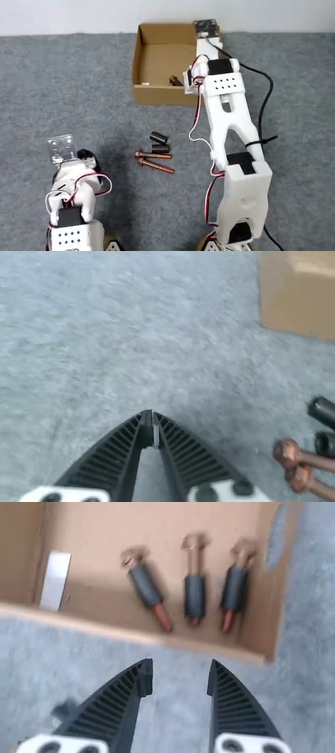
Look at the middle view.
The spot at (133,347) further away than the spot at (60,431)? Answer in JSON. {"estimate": true}
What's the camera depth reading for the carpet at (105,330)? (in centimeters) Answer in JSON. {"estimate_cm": 22.3}
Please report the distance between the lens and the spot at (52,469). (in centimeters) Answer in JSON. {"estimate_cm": 16.0}
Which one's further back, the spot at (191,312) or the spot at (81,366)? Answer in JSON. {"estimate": "spot at (191,312)"}
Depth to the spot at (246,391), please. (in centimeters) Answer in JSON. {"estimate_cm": 20.2}
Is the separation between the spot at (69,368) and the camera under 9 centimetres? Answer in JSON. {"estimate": false}
